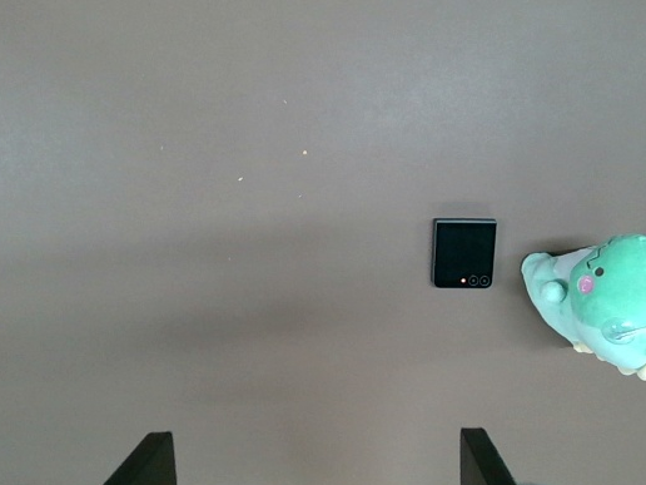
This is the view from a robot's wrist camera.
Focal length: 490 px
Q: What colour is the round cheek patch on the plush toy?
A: Pink
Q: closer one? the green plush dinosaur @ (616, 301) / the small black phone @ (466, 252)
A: the green plush dinosaur
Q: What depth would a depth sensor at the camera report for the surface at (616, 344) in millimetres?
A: 418 mm
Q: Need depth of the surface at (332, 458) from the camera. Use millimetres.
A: 638 mm
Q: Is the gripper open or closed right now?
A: It's open
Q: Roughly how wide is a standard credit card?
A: About 8.6 cm
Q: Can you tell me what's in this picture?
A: A plush toy and a small dark device with camera lenses lie on a plain grey-brown surface, with two dark gripper fingers showing at the bottom edge.
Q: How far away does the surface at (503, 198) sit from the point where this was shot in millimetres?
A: 562 mm
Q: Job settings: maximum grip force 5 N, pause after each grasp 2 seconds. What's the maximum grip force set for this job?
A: 5 N
